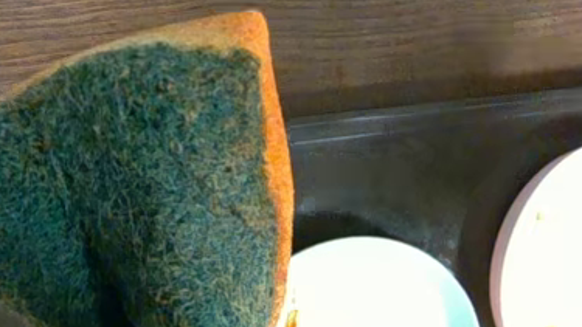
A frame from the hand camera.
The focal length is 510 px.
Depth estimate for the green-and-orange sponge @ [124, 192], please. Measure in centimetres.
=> 7.1 centimetres
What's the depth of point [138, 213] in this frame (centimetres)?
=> 7.1 centimetres
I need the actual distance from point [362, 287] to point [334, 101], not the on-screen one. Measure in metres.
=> 0.118 metres
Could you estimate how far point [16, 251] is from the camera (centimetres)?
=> 6.9 centimetres
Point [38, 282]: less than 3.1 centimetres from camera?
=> No
